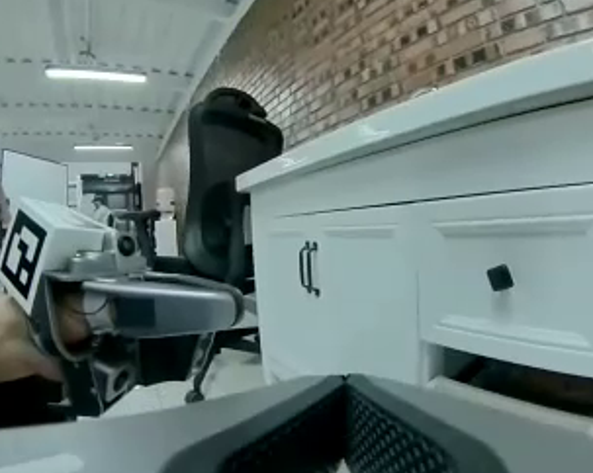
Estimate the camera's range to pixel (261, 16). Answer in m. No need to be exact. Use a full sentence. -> The z-distance from the camera to pixel (261, 16) is 1.89 m.
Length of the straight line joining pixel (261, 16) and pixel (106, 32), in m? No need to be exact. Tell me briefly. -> Straight-line distance, pixel (261, 16) to pixel (106, 32): 2.16 m.
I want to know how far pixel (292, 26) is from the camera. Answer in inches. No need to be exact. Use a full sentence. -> From the viewpoint of this photo, pixel (292, 26) is 60 in away.
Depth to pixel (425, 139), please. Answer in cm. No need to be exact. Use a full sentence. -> Along the camera's viewing axis, pixel (425, 139) is 40 cm out.
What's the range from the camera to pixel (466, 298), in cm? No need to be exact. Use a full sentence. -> From the lens, pixel (466, 298) is about 36 cm away.
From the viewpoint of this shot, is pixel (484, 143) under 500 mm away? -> Yes
